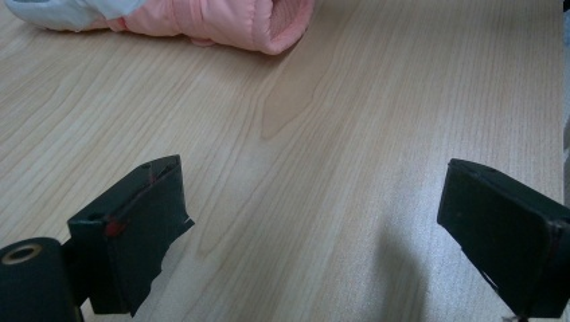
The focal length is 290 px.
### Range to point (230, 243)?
Looks like 117mm.

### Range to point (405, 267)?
Looks like 108mm.

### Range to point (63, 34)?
Looks like 194mm.

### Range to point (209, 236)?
Looks like 118mm.

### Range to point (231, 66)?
Looks like 168mm.

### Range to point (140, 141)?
Looks like 145mm.

